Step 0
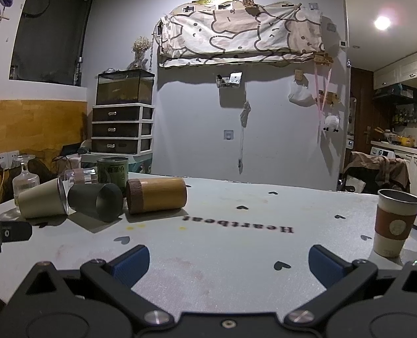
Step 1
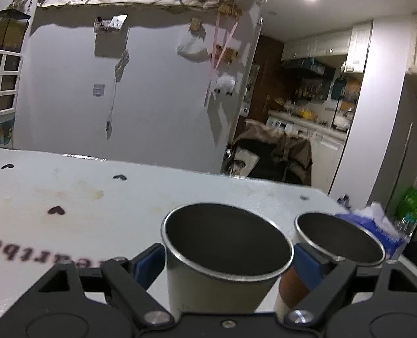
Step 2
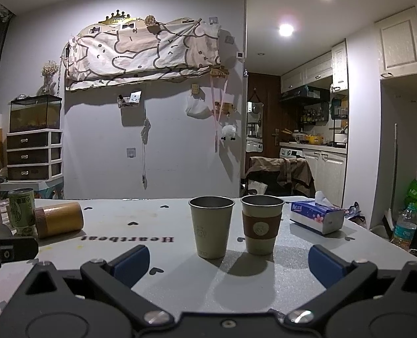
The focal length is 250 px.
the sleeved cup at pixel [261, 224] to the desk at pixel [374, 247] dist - 27 cm
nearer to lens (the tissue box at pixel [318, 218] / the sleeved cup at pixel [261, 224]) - the sleeved cup
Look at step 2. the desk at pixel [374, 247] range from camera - 42 cm
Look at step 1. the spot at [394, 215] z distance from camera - 144 cm
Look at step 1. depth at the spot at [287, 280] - 17 cm
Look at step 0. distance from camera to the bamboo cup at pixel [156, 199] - 48 cm
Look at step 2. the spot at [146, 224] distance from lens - 60 cm
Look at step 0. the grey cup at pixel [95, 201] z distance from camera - 40 cm
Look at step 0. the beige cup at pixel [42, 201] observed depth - 40 cm
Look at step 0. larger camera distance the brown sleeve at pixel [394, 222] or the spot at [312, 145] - the spot at [312, 145]
